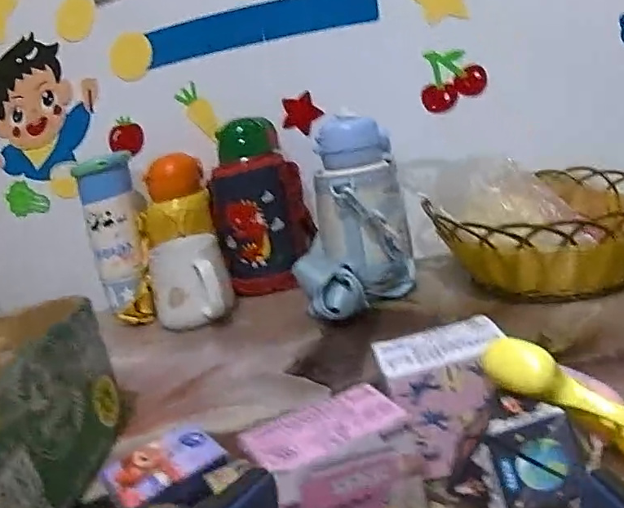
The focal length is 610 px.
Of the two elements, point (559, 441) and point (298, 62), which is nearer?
point (559, 441)

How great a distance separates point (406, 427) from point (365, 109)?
1.708 ft

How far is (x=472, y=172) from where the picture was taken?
0.529m

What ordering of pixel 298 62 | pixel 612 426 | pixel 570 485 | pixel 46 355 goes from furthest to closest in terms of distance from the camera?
1. pixel 298 62
2. pixel 46 355
3. pixel 612 426
4. pixel 570 485

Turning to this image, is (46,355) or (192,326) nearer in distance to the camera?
(46,355)

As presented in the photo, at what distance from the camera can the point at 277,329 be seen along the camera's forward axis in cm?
59.3

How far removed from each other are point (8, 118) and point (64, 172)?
5.39 inches

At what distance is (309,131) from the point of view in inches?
29.12

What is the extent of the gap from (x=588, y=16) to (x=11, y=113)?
797 millimetres

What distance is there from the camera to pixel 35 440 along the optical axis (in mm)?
332

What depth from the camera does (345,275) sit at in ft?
1.864

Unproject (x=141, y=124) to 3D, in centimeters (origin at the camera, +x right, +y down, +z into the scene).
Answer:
(-23.3, -17.5, 78.4)

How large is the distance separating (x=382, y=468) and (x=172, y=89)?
62.9cm

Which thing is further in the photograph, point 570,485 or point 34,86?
point 34,86

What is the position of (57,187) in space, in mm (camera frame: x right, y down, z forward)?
(-379, -105, 839)

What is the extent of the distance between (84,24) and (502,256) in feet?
2.091

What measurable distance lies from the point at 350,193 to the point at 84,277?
0.462 m

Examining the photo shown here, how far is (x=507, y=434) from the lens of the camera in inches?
9.59

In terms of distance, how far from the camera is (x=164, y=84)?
76.2cm

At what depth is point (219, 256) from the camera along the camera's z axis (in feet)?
2.150

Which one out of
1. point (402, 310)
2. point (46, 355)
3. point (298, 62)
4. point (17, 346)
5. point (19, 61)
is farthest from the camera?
point (19, 61)

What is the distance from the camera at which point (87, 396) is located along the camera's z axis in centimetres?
40.8

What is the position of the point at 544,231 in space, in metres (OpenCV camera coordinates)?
(0.186, -0.021, 0.465)
